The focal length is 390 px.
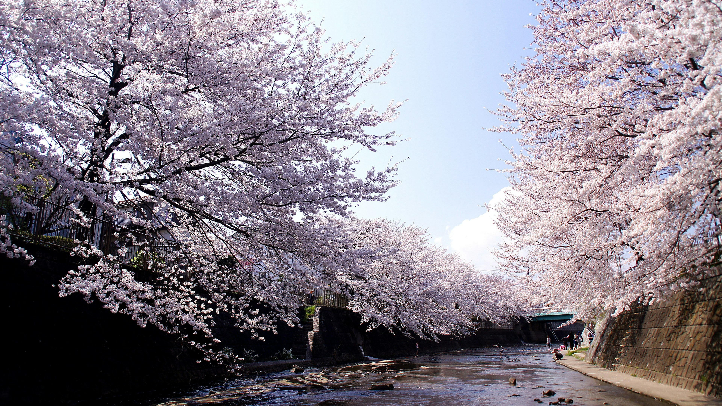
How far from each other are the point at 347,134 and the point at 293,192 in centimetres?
177

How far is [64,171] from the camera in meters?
5.57

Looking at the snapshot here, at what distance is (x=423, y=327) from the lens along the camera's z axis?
95.3 ft

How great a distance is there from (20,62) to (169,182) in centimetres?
282

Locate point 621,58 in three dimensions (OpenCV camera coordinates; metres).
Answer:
(3.95, -2.20, 5.90)

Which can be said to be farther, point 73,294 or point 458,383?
point 458,383

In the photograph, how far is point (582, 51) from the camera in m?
6.19

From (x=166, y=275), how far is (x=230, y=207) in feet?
15.5

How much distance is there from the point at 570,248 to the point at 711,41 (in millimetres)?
8372

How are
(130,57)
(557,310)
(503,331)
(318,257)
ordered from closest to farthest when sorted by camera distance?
(130,57) → (318,257) → (557,310) → (503,331)

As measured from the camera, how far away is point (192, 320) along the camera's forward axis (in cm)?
874

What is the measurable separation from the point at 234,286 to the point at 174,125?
5657 millimetres

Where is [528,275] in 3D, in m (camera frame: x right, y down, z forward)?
(6.41, 2.78, 14.92)

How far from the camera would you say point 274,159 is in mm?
7684

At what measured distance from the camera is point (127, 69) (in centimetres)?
786

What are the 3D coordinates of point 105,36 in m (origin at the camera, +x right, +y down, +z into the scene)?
(-4.41, -2.88, 6.72)

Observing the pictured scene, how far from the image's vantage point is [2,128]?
5.15 metres

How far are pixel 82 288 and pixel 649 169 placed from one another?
11.0 metres

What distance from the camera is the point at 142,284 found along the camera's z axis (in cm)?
1005

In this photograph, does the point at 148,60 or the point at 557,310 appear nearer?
the point at 148,60

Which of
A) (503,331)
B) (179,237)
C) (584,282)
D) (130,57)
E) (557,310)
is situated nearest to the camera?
(130,57)

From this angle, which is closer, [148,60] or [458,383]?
[148,60]

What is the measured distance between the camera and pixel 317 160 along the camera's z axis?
27.7ft
